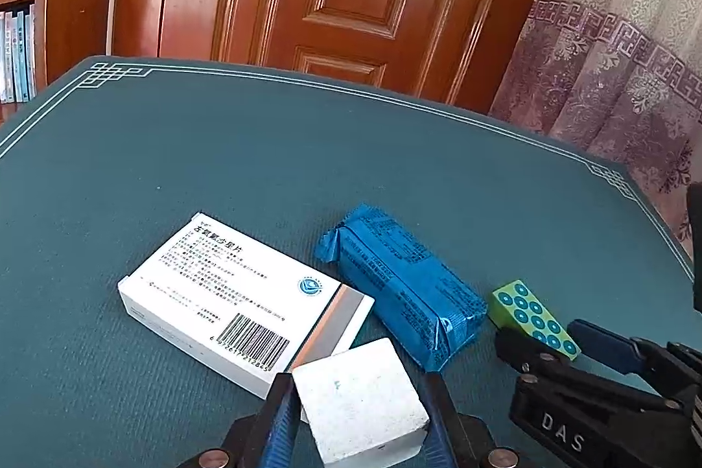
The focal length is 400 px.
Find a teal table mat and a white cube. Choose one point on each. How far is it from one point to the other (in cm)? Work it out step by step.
Teal table mat: pixel (100, 187), depth ≈ 21.6 cm
White cube: pixel (360, 417), depth ≈ 9.8 cm
Difference across the image ≈ 19.5 cm
Depth difference = 21.6 - 9.8 = 11.8 cm
Distance = sqrt(difference across the image^2 + depth difference^2) = sqrt(19.5^2 + 11.8^2) = 22.8 cm
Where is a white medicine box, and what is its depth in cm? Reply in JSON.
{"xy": [223, 297], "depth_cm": 16.2}
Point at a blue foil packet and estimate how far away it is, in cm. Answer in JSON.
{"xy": [402, 297], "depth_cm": 18.9}
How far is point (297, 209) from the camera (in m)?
0.25
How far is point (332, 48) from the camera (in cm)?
70.3
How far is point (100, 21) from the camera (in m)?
0.55
